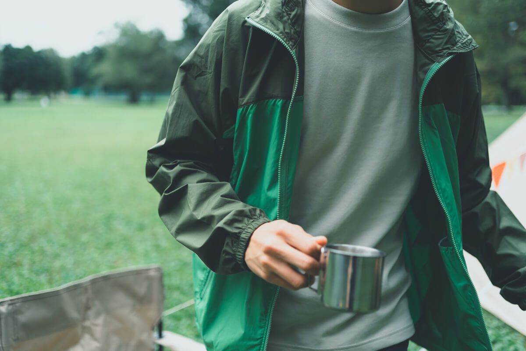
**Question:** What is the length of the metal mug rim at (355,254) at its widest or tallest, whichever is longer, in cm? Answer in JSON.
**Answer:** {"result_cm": 8.1}

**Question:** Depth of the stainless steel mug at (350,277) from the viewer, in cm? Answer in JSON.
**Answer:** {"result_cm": 86.9}

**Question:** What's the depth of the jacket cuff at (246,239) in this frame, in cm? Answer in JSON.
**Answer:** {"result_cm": 94.0}

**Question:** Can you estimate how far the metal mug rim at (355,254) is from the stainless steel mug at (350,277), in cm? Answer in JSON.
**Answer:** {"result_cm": 3.0}

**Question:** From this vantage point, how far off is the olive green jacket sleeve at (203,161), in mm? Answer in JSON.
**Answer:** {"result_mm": 1095}

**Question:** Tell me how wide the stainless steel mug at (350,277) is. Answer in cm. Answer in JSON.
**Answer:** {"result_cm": 8.9}

